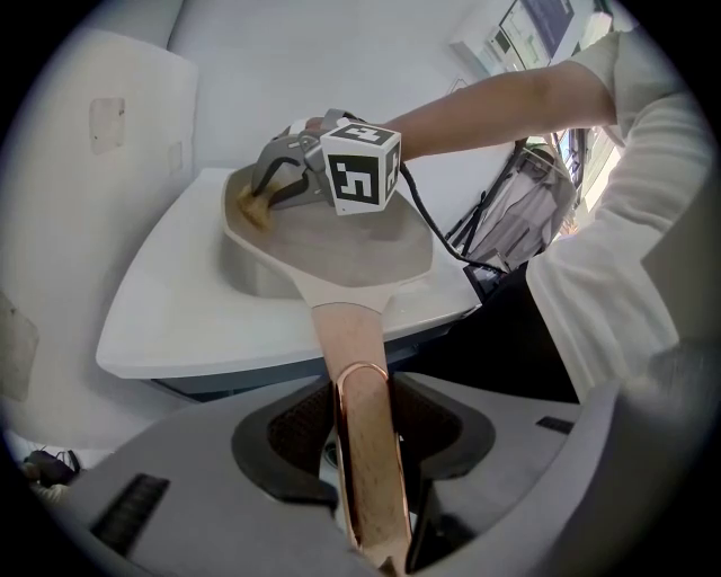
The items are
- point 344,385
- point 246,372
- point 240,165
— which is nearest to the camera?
point 344,385

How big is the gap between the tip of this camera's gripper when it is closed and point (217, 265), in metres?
0.175

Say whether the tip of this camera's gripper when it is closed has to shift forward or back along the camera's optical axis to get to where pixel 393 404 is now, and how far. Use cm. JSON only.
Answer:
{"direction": "back", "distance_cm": 2.4}

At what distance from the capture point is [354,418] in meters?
0.079

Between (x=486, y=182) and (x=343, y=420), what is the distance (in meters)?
0.889

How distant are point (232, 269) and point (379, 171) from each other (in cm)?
17.2

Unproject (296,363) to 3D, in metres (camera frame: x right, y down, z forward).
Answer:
(-0.054, 0.062, 0.130)

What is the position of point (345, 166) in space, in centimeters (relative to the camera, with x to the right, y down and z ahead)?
(-1.5, -11.7, 13.9)

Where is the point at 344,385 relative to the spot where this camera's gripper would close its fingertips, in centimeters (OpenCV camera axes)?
(-1.8, 0.1, -2.2)

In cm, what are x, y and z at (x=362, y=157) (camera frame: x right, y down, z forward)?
(0.1, -11.6, 12.6)

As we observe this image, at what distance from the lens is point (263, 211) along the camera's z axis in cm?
20.9

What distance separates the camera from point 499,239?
2.381 feet

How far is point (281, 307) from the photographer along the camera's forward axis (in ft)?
0.466

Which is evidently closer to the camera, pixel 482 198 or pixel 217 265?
pixel 217 265

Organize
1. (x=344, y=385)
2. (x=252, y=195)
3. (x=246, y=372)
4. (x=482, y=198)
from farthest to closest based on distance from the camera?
(x=482, y=198) → (x=252, y=195) → (x=246, y=372) → (x=344, y=385)

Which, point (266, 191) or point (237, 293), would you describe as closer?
point (237, 293)

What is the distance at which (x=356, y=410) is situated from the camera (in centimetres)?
8.1

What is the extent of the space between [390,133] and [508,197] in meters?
0.970

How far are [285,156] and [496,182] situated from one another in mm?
845

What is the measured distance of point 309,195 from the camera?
0.212 m

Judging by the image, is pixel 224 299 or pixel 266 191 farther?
pixel 266 191

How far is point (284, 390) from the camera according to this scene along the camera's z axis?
6.5 cm

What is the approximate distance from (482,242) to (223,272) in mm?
1069

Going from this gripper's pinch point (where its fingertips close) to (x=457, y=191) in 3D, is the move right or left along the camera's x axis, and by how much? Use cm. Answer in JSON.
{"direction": "right", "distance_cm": 37.4}

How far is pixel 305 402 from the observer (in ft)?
0.201

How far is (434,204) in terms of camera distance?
0.588 metres

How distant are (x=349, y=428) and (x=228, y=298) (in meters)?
0.138
